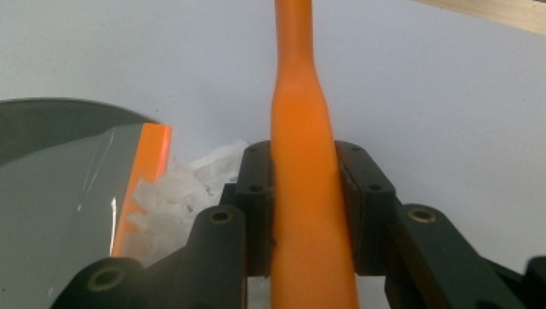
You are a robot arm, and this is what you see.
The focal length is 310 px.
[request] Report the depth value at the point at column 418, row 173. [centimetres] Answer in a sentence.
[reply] The camera sees the point at column 418, row 173 at a depth of 17 centimetres.
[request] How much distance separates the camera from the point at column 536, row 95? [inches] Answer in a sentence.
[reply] The distance between the lens and the point at column 536, row 95 is 8 inches.
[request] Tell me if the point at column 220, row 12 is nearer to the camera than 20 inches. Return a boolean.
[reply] true
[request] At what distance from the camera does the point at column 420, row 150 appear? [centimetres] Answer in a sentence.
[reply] Seen from the camera, the point at column 420, row 150 lies at a depth of 18 centimetres.
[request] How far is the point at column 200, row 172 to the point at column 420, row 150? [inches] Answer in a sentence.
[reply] The vector from the point at column 200, row 172 to the point at column 420, row 150 has a length of 5 inches.
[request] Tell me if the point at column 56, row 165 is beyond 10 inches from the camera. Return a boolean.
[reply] false
